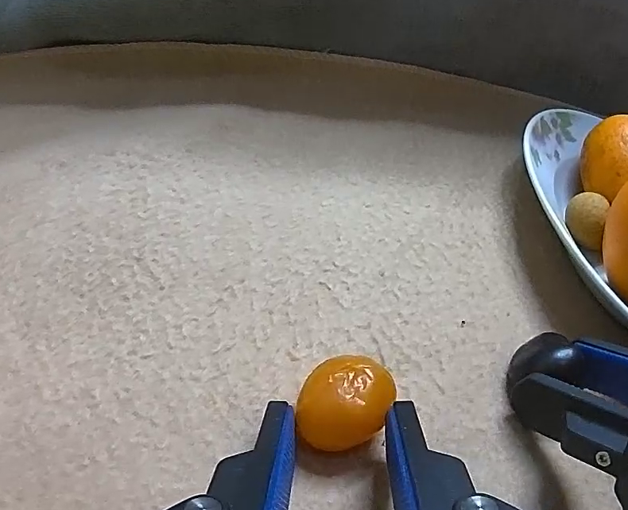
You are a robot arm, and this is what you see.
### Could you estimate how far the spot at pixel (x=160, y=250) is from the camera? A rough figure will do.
0.15 m

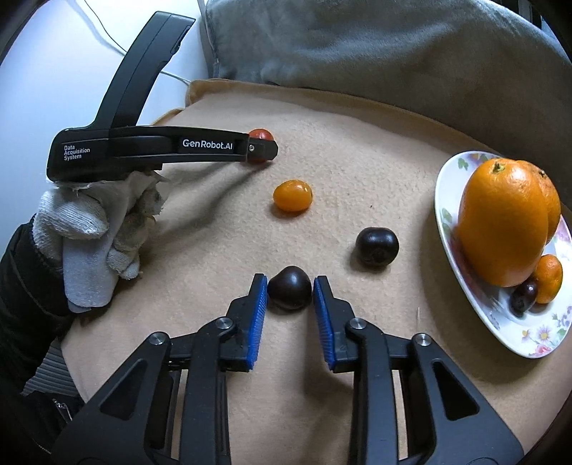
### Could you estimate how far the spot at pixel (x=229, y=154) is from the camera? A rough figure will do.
0.12 m

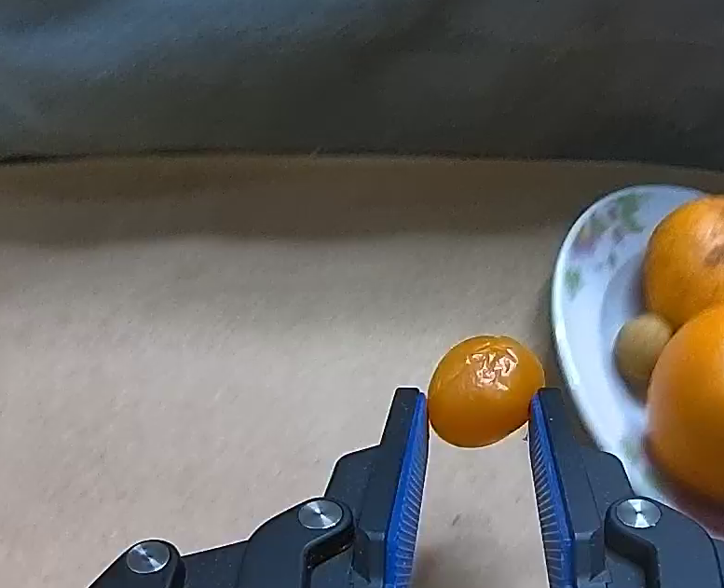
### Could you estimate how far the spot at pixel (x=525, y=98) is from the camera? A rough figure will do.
0.21 m

